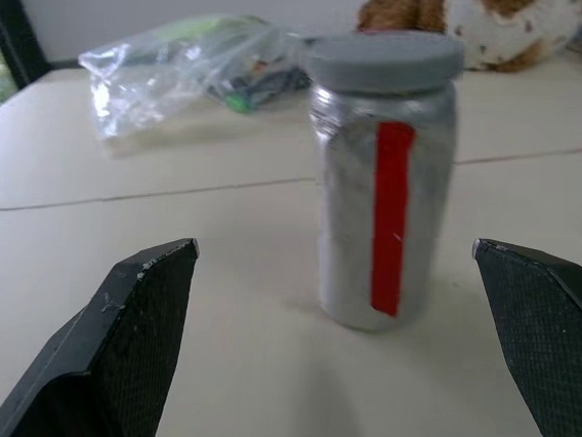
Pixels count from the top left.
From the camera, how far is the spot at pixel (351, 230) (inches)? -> 5.3 inches
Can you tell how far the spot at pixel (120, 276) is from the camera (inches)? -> 2.8 inches
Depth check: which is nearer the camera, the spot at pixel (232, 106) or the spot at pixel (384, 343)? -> the spot at pixel (384, 343)
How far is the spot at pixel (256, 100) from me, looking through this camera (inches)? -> 14.1 inches
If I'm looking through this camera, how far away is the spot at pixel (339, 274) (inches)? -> 5.8 inches
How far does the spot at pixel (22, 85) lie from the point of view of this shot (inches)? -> 21.5 inches
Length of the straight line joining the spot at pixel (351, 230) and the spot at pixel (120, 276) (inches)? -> 3.2 inches
